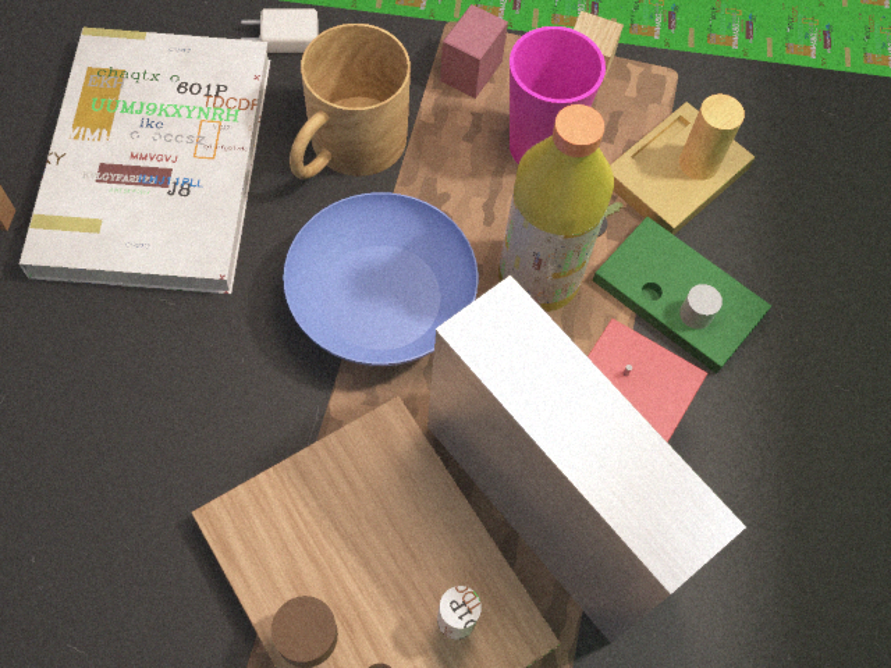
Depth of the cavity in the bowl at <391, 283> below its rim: 3.4 cm
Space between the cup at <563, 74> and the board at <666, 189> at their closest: 3.2 cm
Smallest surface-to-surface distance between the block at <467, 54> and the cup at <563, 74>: 4.0 cm
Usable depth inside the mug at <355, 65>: 8.5 cm
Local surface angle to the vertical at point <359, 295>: 90 deg
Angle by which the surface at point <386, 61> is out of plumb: 0 deg
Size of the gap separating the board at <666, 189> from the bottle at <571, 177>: 6.7 cm
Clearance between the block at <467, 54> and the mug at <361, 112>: 4.7 cm
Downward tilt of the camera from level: 65 deg
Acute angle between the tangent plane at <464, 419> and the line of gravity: 0 deg
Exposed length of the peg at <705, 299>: 2.4 cm
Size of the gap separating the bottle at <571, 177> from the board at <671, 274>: 0.9 cm
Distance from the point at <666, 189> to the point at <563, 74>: 12.2 cm
